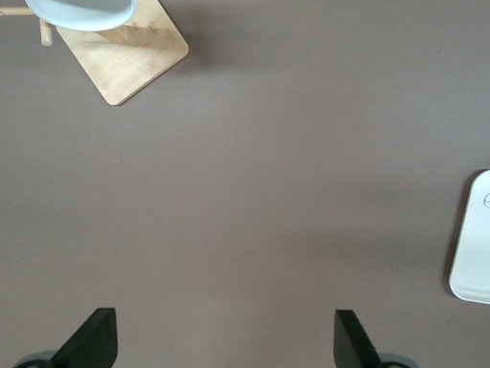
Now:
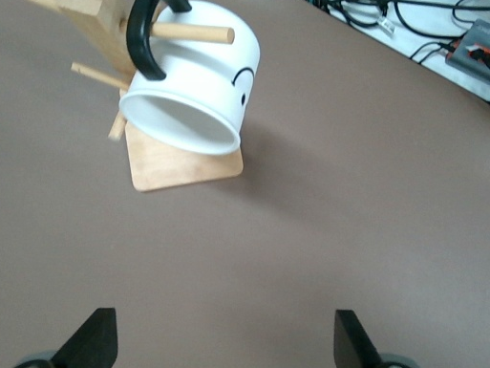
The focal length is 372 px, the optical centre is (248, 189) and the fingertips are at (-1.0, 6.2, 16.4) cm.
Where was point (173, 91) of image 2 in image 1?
out of view
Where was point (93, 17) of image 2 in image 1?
out of view
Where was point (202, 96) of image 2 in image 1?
out of view
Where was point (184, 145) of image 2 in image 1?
[103, 26]
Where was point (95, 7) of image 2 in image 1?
out of view
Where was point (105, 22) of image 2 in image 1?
out of view
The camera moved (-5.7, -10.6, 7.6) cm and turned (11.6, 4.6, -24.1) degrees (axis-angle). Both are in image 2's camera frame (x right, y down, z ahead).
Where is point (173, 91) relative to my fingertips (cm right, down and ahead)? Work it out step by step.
Match in image 1: out of view, so can't triangulate
Depth ≈ 24.2 cm
Right of the camera = (x - centre x) * depth / focal length = (173 - 248) * 24.2 / 372 = -4.9 cm
Down from the camera = (y - centre y) * depth / focal length = (91 - 189) * 24.2 / 372 = -6.4 cm
From the fingertips = (right, down, depth) - fingertips = (-4.9, -6.4, 24.2) - (-1.0, 6.2, 16.4) = (-3.9, -12.6, 7.8) cm
Between the fingers? no
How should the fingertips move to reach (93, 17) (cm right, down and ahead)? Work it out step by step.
Match in image 1: out of view, so can't triangulate
Depth ≈ 21.1 cm
Right of the camera ≈ -8.9 cm
Down from the camera ≈ -9.9 cm
From the fingertips = (right, down, depth) - fingertips = (-8.9, -9.9, 21.1) - (-1.0, 6.2, 16.4) = (-7.9, -16.1, 4.7) cm
Between the fingers? no
